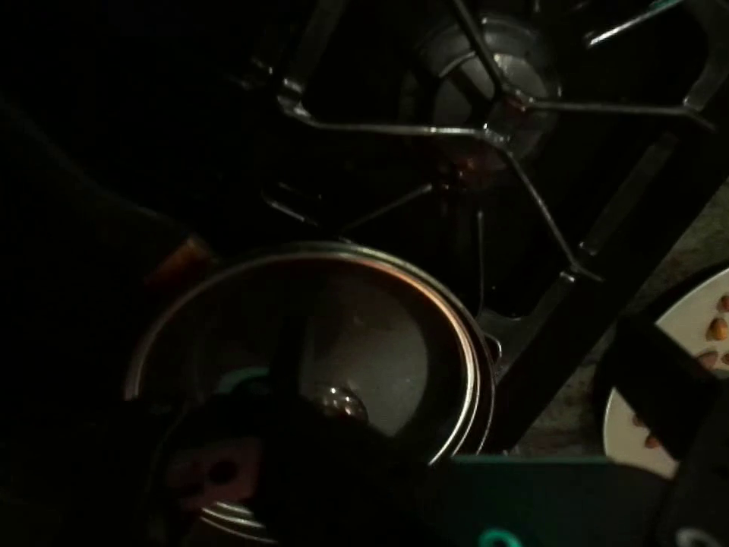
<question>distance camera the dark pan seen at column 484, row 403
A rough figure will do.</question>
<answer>31 cm</answer>
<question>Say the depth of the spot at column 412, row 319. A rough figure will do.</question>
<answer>31 cm</answer>
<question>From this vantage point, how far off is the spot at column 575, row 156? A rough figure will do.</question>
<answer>35 cm</answer>
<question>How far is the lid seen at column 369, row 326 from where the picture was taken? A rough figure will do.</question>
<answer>32 cm</answer>
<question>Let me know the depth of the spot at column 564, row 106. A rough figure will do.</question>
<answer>29 cm</answer>
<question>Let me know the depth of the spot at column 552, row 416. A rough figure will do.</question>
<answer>45 cm</answer>
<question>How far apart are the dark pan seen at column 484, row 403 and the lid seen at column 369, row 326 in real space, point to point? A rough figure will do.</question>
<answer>8 cm</answer>
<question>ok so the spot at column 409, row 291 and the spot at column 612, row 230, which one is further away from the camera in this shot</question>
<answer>The spot at column 612, row 230</answer>
